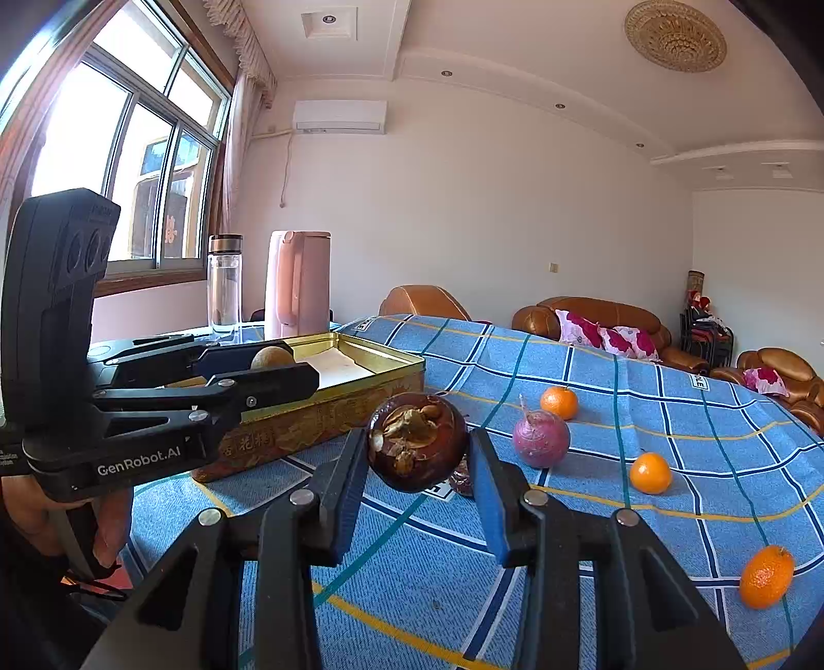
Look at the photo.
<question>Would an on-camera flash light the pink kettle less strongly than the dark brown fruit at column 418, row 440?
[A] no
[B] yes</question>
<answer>B</answer>
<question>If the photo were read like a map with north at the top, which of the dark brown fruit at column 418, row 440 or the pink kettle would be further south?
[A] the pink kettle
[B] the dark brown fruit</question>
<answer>B</answer>
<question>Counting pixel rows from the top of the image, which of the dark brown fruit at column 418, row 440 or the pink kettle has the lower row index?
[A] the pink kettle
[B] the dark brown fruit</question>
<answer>A</answer>
